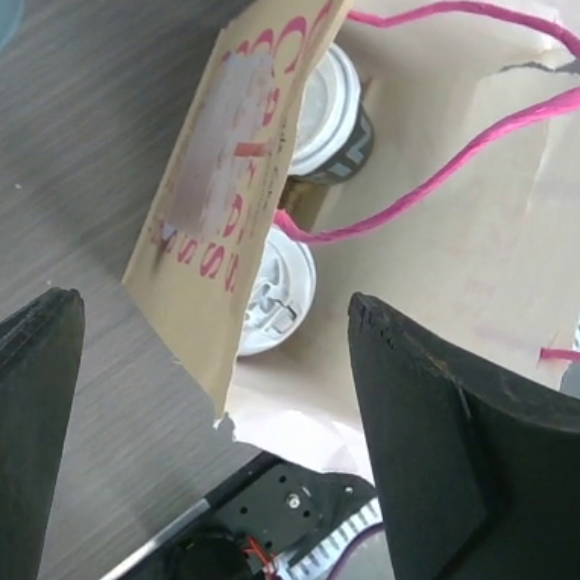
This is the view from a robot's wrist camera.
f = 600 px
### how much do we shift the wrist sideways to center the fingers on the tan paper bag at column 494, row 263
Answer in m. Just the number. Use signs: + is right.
+0.134

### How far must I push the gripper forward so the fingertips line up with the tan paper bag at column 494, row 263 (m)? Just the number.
0.089

